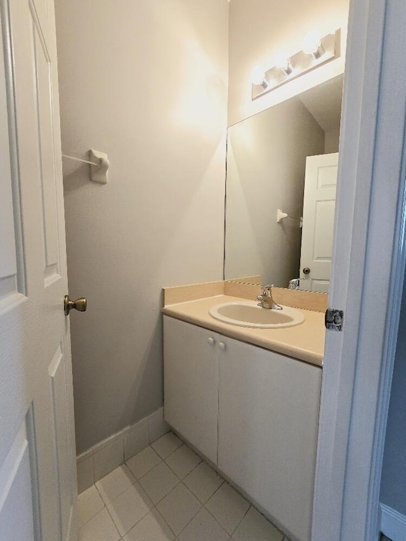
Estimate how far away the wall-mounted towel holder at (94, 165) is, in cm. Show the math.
Edges: (63, 153), (102, 185)
Real size ≈ 21.1 cm
Size in pixels = √((102 − 63)² + (185 − 153)²) = 50 px
Focal length ≈ 230 px
Depth = focal length × real size ÷ size in pixels = 230 × 21.1 ÷ 50 = 97.1 cm
